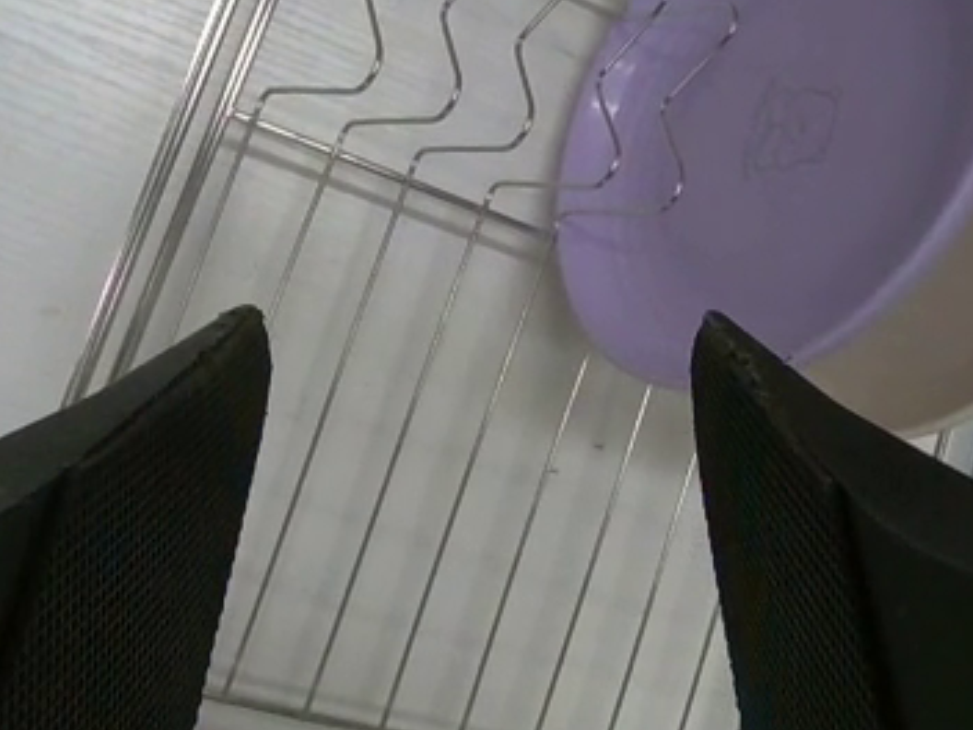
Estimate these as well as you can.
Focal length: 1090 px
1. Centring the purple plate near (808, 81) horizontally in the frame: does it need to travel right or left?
left
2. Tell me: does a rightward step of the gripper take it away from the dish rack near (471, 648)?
yep
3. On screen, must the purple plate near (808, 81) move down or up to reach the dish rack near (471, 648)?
down
